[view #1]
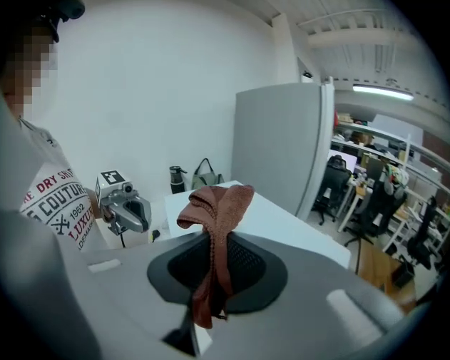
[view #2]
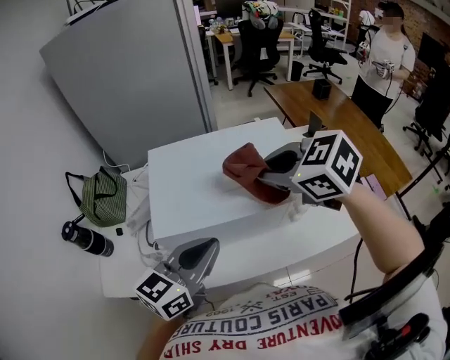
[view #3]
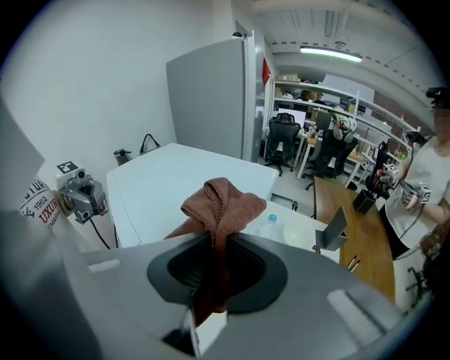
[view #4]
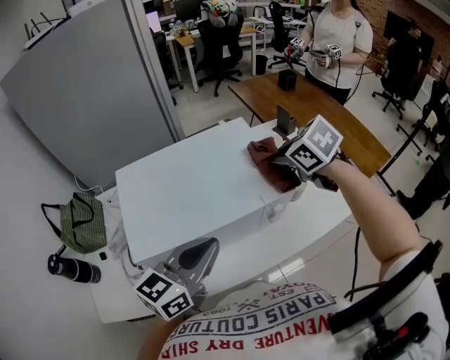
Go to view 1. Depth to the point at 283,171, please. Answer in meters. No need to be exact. About 0.53 metres
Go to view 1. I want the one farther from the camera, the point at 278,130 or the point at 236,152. The point at 236,152
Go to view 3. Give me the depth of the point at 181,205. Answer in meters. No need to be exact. About 0.17 metres
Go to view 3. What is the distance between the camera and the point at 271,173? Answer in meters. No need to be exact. About 0.23 metres
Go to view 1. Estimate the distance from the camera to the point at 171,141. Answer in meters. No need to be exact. About 0.62 metres
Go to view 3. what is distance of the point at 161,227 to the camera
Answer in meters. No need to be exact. About 0.13 metres
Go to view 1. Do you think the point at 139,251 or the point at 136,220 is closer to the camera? The point at 139,251
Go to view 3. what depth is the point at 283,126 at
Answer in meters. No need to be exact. About 1.55 metres
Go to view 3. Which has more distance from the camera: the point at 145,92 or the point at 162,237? The point at 145,92
